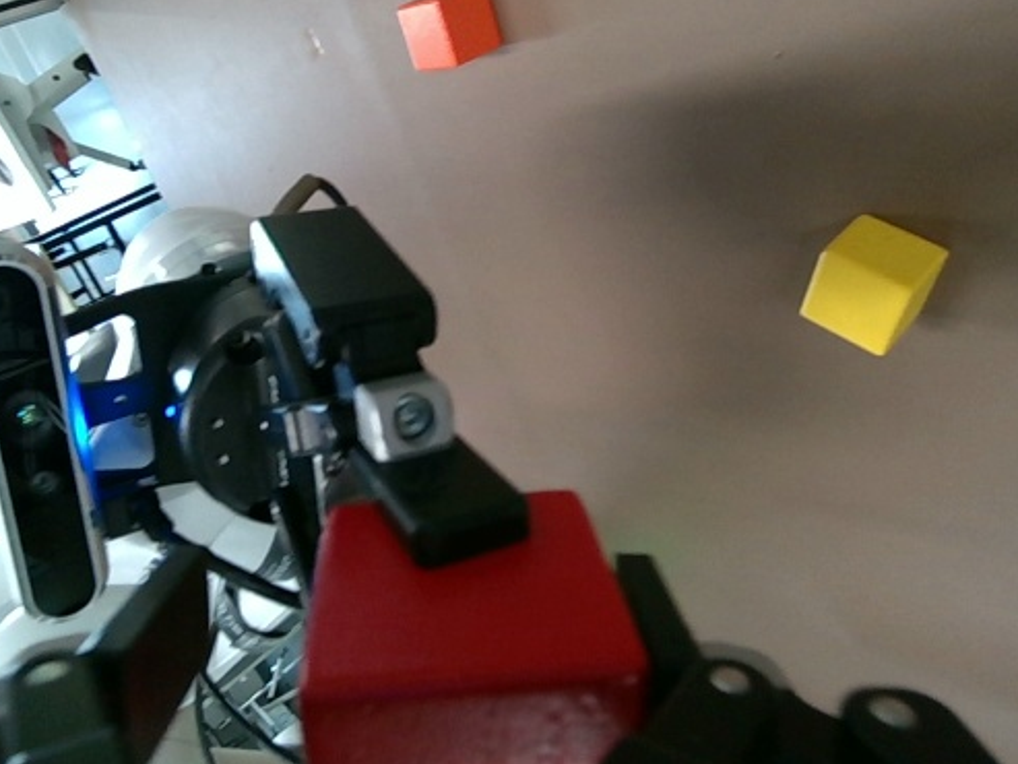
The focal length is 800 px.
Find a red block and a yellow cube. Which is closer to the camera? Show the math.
Red block: at (494, 665), depth: about 12.1 cm
Yellow cube: at (874, 273), depth: about 41.1 cm
Depths: 12.1 < 41.1
Closer to the camera: red block
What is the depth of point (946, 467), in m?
0.49
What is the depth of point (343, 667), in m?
0.12
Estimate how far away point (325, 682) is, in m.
0.12
